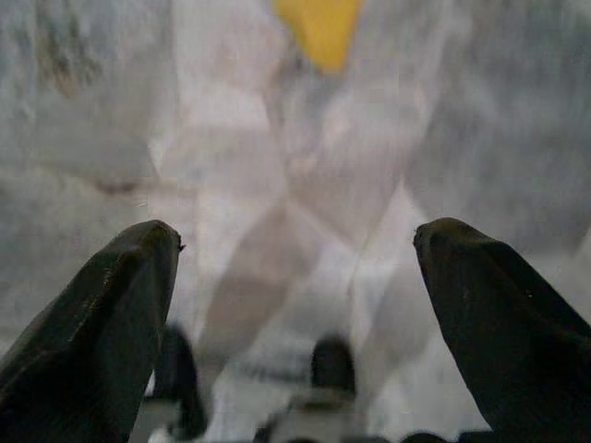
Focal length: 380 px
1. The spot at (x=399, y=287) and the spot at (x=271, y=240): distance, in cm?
~22.3 cm
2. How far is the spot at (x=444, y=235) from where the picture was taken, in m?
I'd estimate 0.090 m.
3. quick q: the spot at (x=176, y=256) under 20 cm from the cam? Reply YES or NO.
YES
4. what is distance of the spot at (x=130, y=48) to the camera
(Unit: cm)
Roughly 71.9 cm from the viewpoint.
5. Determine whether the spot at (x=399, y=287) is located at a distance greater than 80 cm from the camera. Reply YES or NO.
NO
